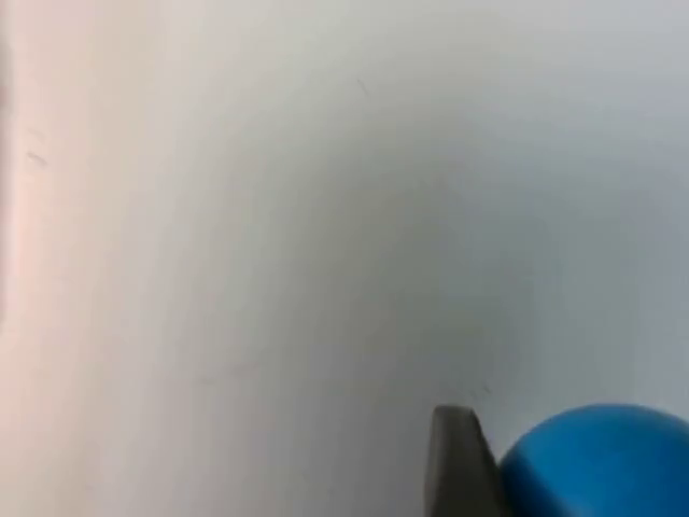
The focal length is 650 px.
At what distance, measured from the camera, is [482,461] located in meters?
0.095

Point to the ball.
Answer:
[603,457]

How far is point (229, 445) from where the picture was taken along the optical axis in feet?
0.808

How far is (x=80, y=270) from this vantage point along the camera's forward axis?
0.836 feet

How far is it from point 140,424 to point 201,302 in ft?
0.170

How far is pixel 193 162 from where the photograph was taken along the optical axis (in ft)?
0.828

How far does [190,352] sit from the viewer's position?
0.249 metres

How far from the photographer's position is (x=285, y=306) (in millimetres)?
247

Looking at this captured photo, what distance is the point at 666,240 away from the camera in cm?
23.4

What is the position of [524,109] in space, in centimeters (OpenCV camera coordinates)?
(6.6, -6.1, 24.1)

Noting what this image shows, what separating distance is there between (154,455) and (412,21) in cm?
18.9

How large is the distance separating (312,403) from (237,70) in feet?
0.425

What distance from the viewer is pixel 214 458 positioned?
24.6 centimetres

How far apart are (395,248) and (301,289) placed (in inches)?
1.51

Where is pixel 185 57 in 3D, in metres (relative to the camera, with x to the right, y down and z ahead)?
(-0.061, -0.085, 0.254)
